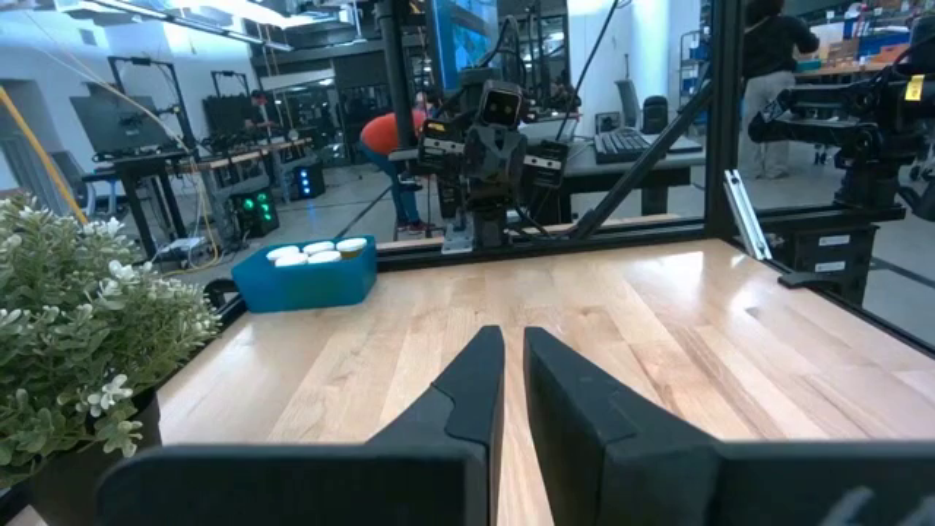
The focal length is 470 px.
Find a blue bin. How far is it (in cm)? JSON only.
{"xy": [323, 285], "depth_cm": 64.4}
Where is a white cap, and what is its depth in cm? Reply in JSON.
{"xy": [329, 256], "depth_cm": 66.2}
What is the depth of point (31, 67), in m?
3.777
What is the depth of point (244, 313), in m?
0.667
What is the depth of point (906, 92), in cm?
59.6
